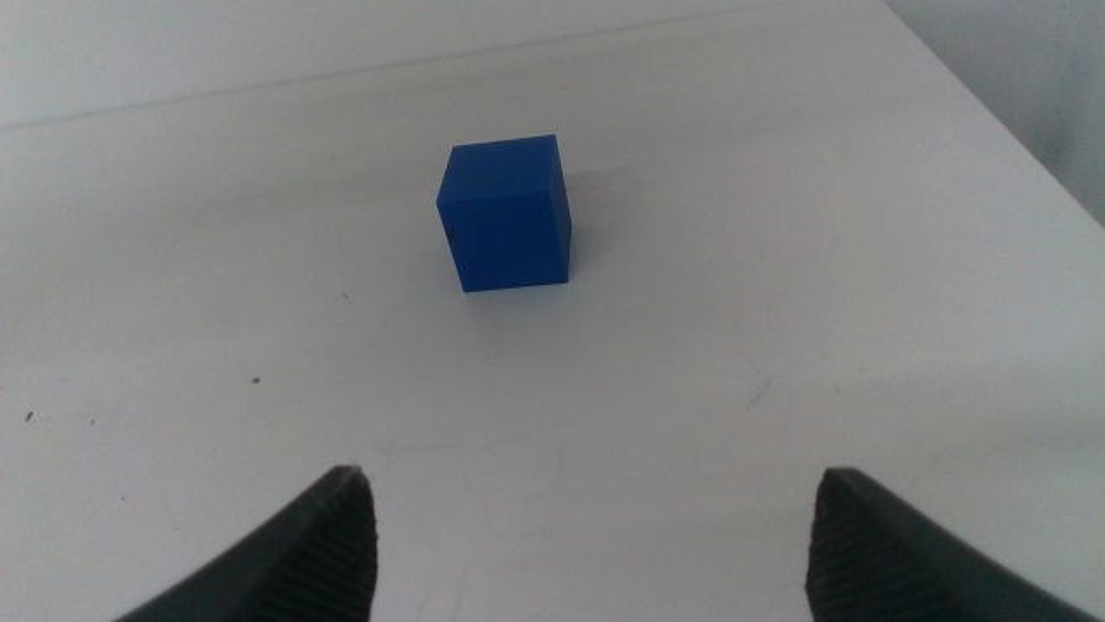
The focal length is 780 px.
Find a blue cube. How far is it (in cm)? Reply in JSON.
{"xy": [501, 197], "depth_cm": 33.2}
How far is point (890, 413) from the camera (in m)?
0.270
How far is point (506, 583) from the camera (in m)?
0.244
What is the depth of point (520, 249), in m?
0.349
